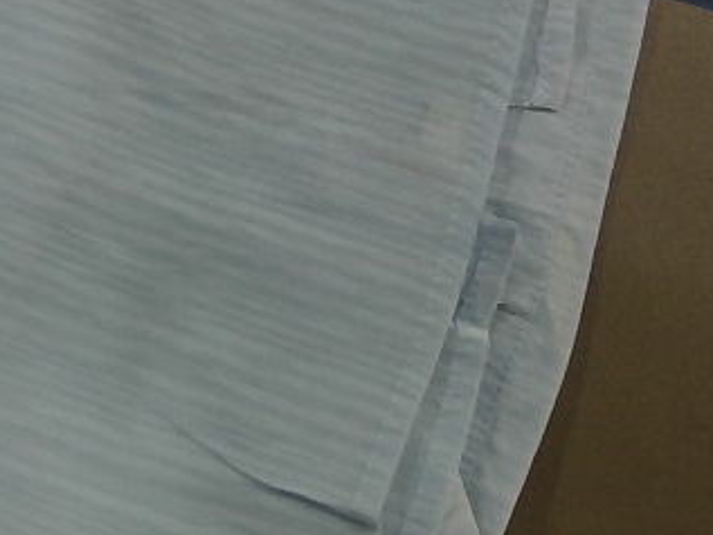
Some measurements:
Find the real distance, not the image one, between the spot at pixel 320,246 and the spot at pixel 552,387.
Just about 72 millimetres.
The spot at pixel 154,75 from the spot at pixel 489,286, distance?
Somewhere around 109 millimetres.
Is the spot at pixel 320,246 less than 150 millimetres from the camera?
No.
